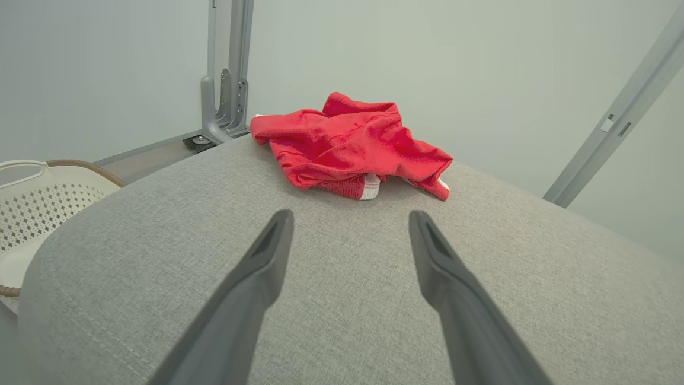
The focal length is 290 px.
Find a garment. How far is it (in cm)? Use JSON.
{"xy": [343, 146], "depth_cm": 26.6}
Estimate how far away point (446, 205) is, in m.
0.336
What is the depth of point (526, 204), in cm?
40.1
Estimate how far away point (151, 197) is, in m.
0.235
